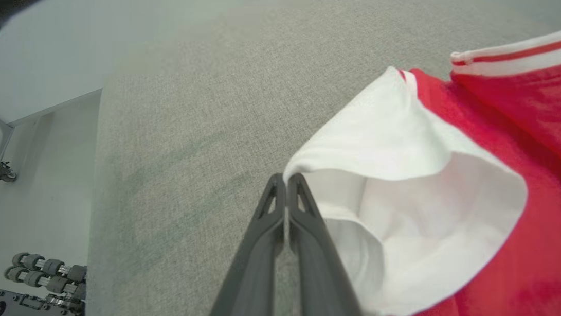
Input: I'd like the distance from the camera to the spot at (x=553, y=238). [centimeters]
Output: about 12 cm
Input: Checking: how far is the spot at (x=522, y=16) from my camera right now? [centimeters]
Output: about 26 cm
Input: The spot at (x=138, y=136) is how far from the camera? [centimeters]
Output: about 23 cm
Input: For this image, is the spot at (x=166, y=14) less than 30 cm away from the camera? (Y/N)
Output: N
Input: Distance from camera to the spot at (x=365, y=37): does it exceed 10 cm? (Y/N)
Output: Y
